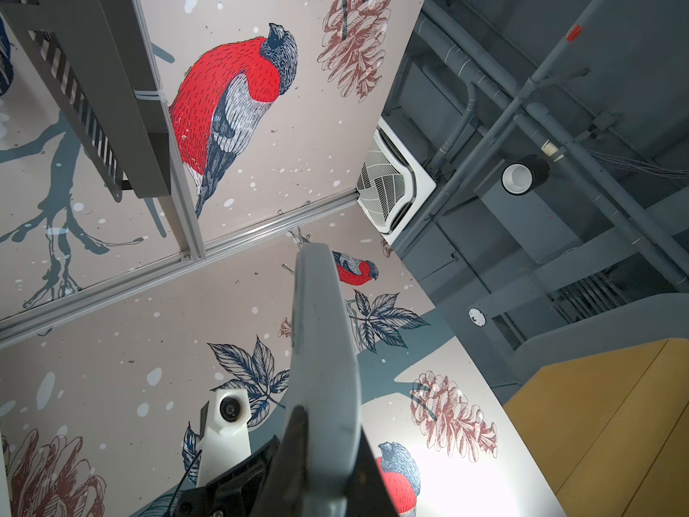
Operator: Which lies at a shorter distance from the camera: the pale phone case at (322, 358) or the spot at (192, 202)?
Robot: The pale phone case at (322, 358)
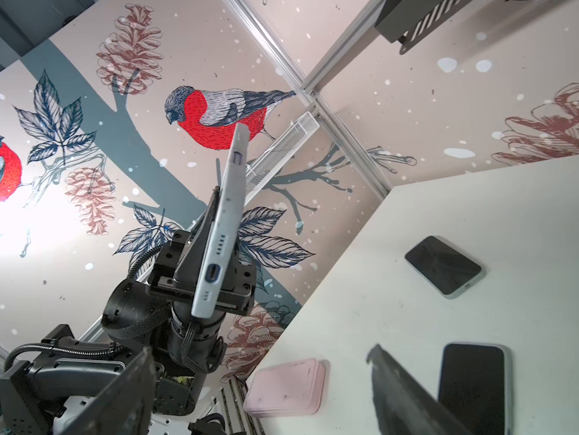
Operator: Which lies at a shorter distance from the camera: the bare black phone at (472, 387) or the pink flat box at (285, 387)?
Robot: The bare black phone
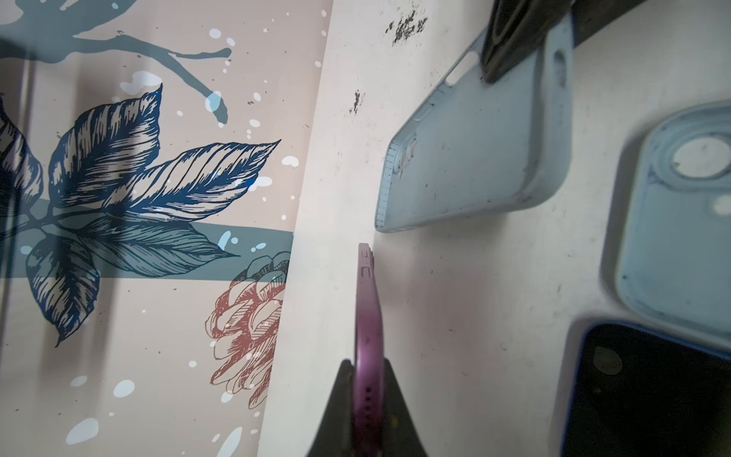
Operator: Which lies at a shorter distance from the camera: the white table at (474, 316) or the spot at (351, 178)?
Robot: The white table at (474, 316)
